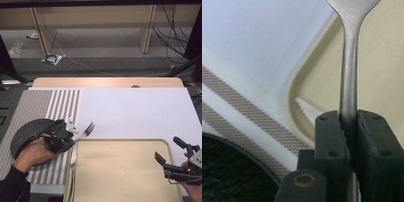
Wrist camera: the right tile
Operator: I'd like the distance from the camera to the surface at (308, 140). (in centimetres)
Robot: Depth: 19.8 cm.
Operator: Tell me which of the surface at (209, 149) and the surface at (352, 117) sits nearer to the lens.
Robot: The surface at (352, 117) is closer.
Operator: Please compute the straight-line distance between the surface at (209, 149) and the surface at (297, 55). (in centimetres)
Robot: Around 9.4 cm, point to point.
Operator: How far is the surface at (308, 140) from the surface at (381, 9)? (in centimetres)
Robot: Estimated: 10.9 cm.
